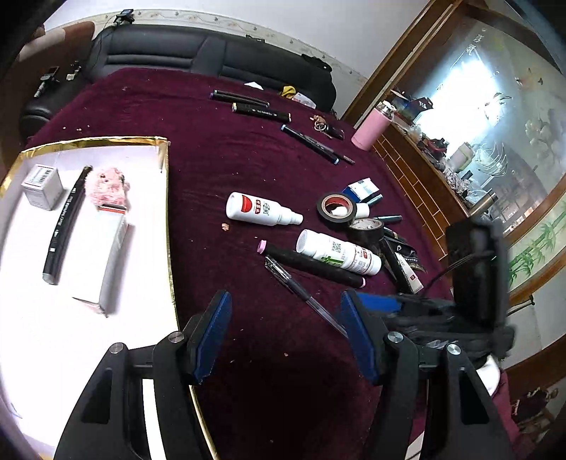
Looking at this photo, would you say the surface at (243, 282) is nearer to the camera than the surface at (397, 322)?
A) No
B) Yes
A)
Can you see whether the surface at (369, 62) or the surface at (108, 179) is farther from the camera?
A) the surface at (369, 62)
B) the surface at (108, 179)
A)
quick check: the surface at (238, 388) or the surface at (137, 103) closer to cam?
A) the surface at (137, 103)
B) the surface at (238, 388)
B)
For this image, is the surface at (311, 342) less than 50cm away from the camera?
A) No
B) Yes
B)
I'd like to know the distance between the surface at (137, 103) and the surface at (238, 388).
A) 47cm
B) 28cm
A)
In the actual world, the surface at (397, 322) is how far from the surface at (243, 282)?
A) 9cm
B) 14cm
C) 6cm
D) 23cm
B)
